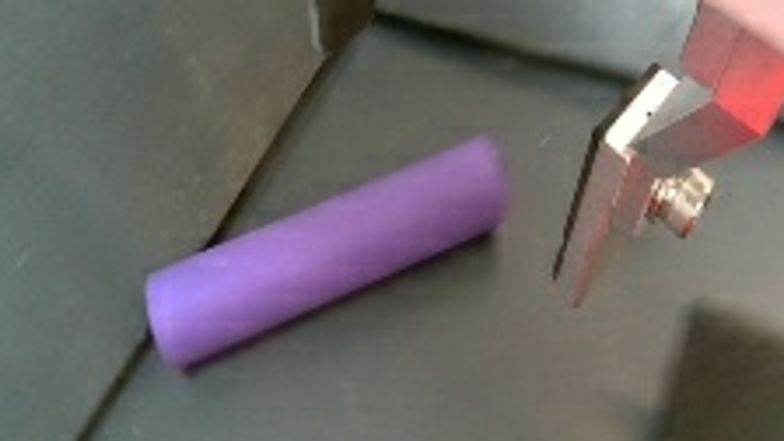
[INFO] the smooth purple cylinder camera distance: 22 centimetres
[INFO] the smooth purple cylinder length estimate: 15 centimetres
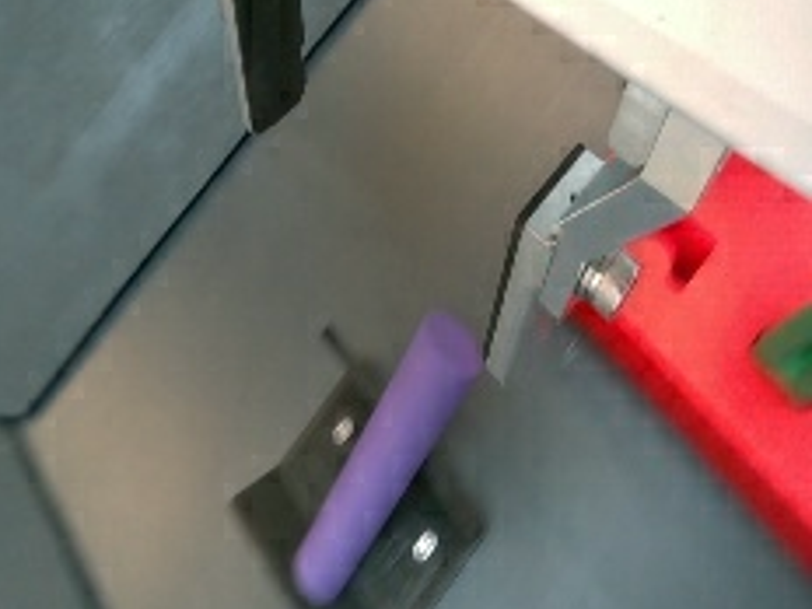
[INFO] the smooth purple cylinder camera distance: 25 centimetres
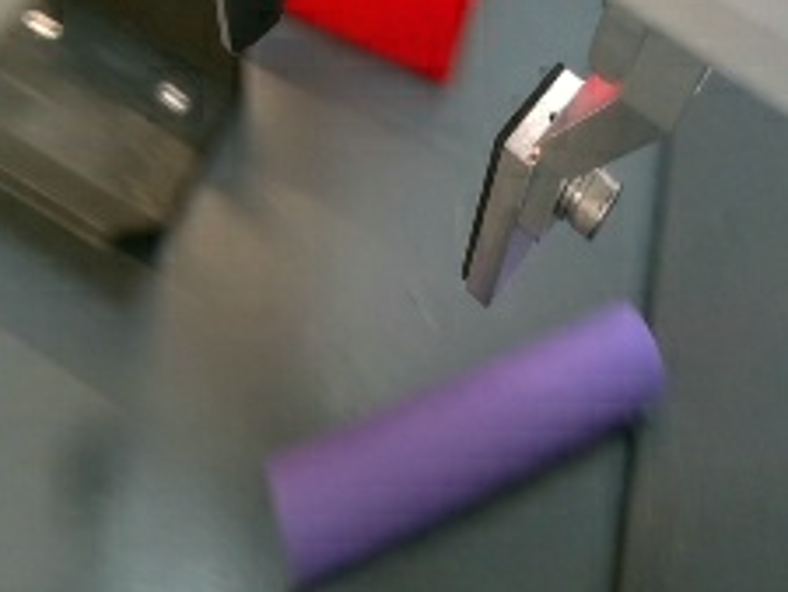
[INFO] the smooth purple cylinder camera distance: 17 centimetres
